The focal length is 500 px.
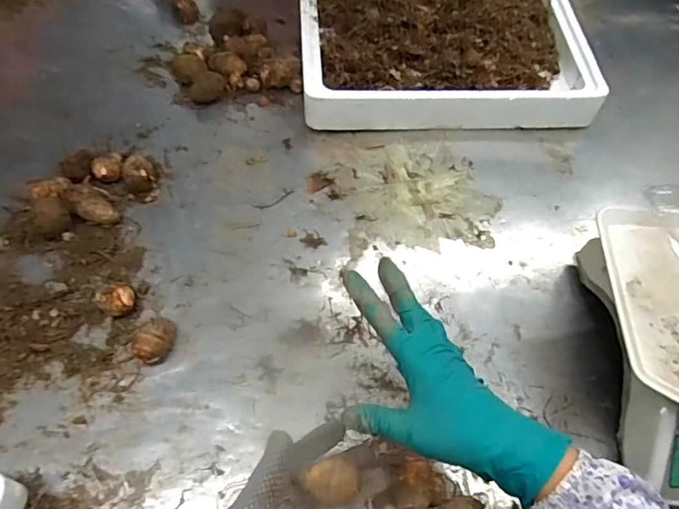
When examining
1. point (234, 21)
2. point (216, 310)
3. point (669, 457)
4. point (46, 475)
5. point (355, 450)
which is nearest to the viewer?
point (355, 450)

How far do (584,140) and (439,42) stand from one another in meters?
0.277

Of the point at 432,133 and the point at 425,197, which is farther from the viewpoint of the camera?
the point at 432,133

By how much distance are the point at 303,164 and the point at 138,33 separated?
0.411m

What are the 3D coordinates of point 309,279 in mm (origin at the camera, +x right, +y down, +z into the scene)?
(-36, 33, 618)

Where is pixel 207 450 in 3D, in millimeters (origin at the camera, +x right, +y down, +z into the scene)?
(-137, 204, 508)

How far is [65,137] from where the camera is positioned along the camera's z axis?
756 mm

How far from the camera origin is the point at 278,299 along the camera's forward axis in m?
0.603

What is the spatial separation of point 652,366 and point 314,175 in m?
0.474

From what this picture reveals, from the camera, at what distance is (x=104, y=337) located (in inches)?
22.66

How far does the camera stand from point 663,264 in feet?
1.633

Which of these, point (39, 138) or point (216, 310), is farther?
point (39, 138)

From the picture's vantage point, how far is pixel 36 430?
52.1cm

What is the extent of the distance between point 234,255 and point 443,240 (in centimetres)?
27.2

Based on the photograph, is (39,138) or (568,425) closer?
(568,425)

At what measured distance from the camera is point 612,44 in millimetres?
880

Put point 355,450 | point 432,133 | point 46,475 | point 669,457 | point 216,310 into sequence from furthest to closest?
point 432,133 → point 216,310 → point 46,475 → point 669,457 → point 355,450

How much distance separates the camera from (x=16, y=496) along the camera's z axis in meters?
0.457

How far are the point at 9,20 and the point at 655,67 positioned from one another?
3.648 ft

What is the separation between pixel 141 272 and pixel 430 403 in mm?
426

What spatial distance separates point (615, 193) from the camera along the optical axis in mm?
710

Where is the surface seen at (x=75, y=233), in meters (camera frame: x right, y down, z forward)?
(-0.336, -0.024, 0.651)

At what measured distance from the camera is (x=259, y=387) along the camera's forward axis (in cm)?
54.7
